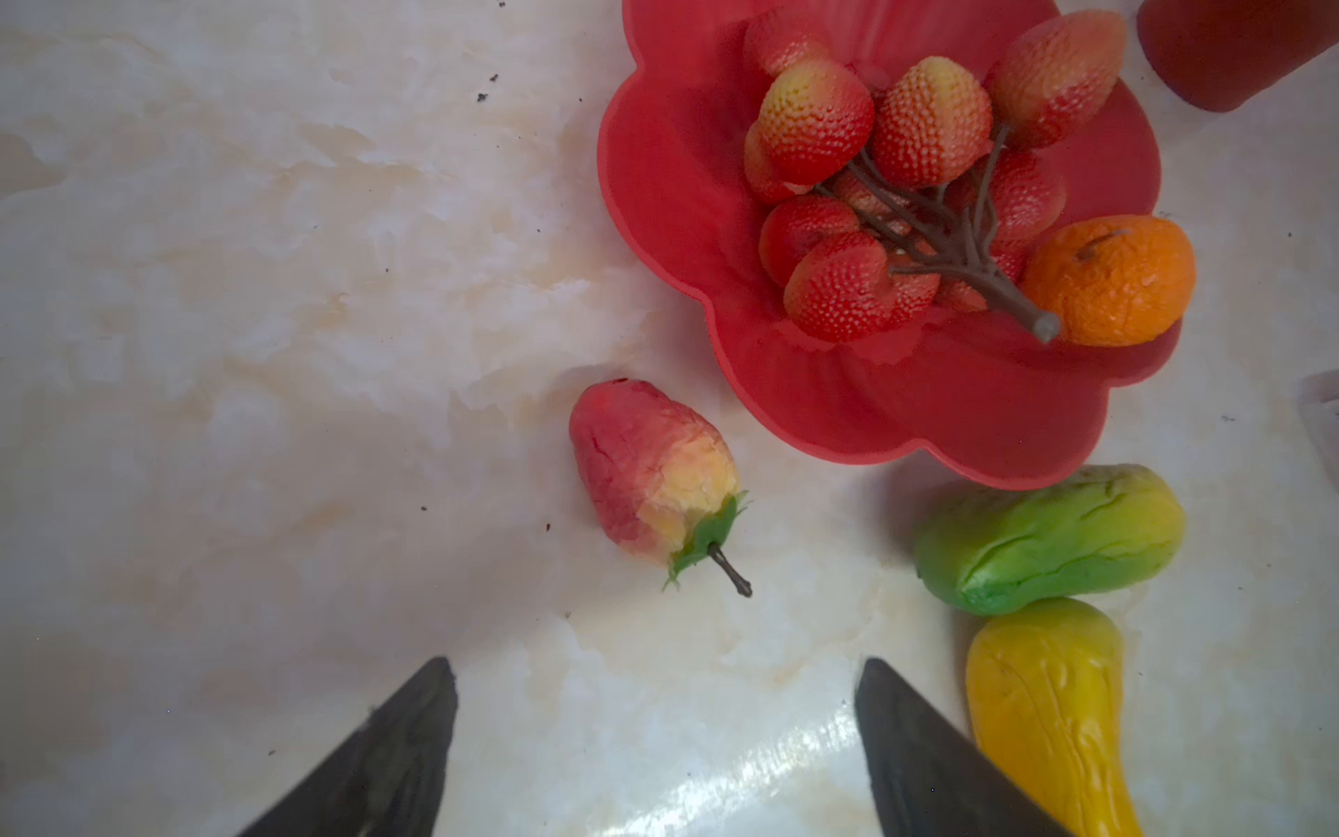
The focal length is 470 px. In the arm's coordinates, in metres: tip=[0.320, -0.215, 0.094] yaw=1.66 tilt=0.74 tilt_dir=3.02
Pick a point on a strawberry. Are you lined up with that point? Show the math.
Strawberry: at (1053, 77)
Spot straight below the gripper: (608, 623)
Offset right in the image ~ 0.128 m
Offset up in the image ~ 0.157 m
Image right, in the arm's axes = (cos(yaw), sin(yaw)) = (cos(1.66), sin(1.66)) = (-0.089, 0.996)
Image up, in the arm's axes = (-sin(yaw), cos(yaw)) = (-0.996, -0.089)
Move = offset right * image right + offset up * image up = 0.128 * (-0.089, 0.996) + 0.157 * (-0.996, -0.089) = (-0.168, 0.114) m
Target = tip + move = (0.320, -0.215) + (-0.168, 0.114) = (0.152, -0.101) m
Length of the move = sqrt((-0.168)**2 + 0.114**2) = 0.203 m
Lined up (within 0.02 m)? 0.203 >= 0.02, so no
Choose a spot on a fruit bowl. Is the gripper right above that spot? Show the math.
Fruit bowl: at (950, 385)
Spot straight below the gripper: (608, 623)
Offset right in the image ~ 0.145 m
Offset up in the image ~ 0.087 m
Image right, in the arm's axes = (cos(yaw), sin(yaw)) = (cos(1.66), sin(1.66)) = (-0.089, 0.996)
Image up, in the arm's axes = (-sin(yaw), cos(yaw)) = (-0.996, -0.089)
Move = offset right * image right + offset up * image up = 0.145 * (-0.089, 0.996) + 0.087 * (-0.996, -0.089) = (-0.100, 0.137) m
Target = tip + move = (0.320, -0.215) + (-0.100, 0.137) = (0.220, -0.078) m
Length of the move = sqrt((-0.100)**2 + 0.137**2) = 0.170 m
Lined up (within 0.02 m)? 0.170 >= 0.02, so no
